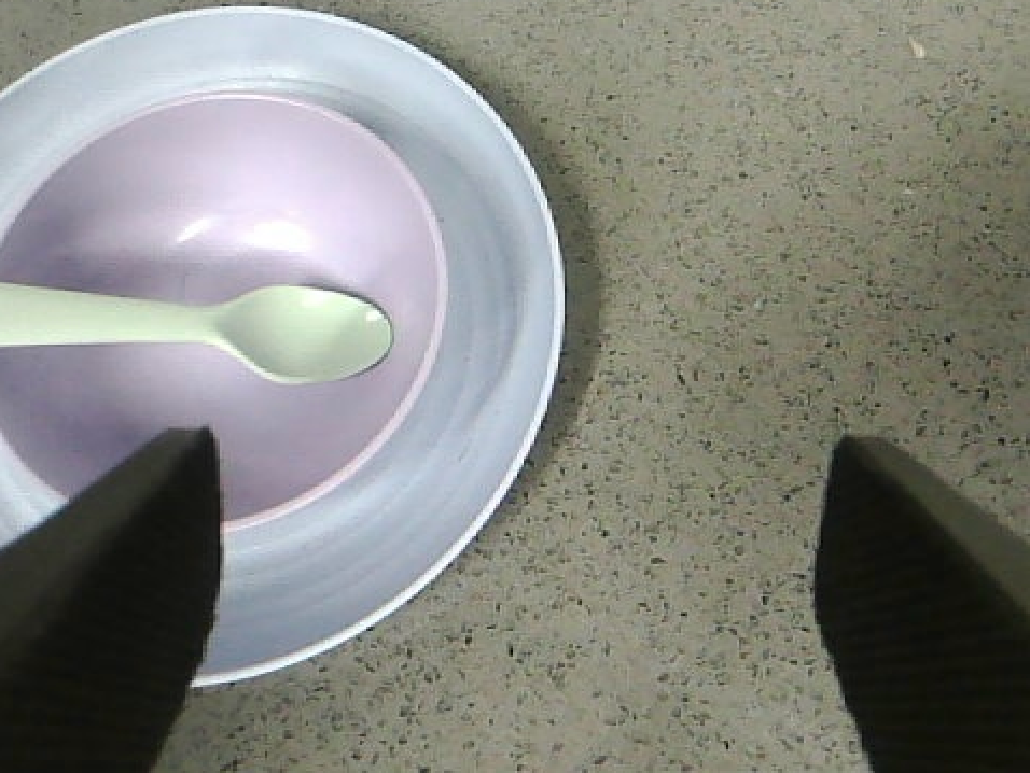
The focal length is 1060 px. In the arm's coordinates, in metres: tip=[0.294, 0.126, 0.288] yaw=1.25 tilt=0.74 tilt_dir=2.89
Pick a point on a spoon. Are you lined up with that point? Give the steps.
Spoon: pixel (298, 332)
Going straight down, the gripper lands at: (558, 598)
Offset right in the image ≈ -0.082 m
Offset up in the image ≈ 0.077 m
Image right, in the arm's axes = (cos(yaw), sin(yaw)) = (cos(1.25), sin(1.25)) = (0.315, 0.949)
Image up, in the arm's axes = (-sin(yaw), cos(yaw)) = (-0.949, 0.315)
Move = offset right × image right + offset up × image up = -0.082 × (0.315, 0.949) + 0.077 × (-0.949, 0.315) = (-0.099, -0.054) m
Target = tip + move = (0.294, 0.126) + (-0.099, -0.054) = (0.195, 0.072) m
Length of the move = √((-0.099)² + (-0.054)²) = 0.113 m
Lined up (within 0.02 m)? 0.113 ≥ 0.02, so no
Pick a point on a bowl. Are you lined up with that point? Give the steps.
Bowl: pixel (326, 552)
Going straight down, the gripper lands at: (558, 598)
Offset right in the image ≈ -0.069 m
Offset up in the image ≈ 0.012 m
Image right, in the arm's axes = (cos(yaw), sin(yaw)) = (cos(1.25), sin(1.25)) = (0.315, 0.949)
Image up, in the arm's axes = (-sin(yaw), cos(yaw)) = (-0.949, 0.315)
Move = offset right × image right + offset up × image up = -0.069 × (0.315, 0.949) + 0.012 × (-0.949, 0.315) = (-0.033, -0.062) m
Target = tip + move = (0.294, 0.126) + (-0.033, -0.062) = (0.261, 0.064) m
Length of the move = √((-0.033)² + (-0.062)²) = 0.070 m
Lined up (within 0.02 m)? 0.070 ≥ 0.02, so no
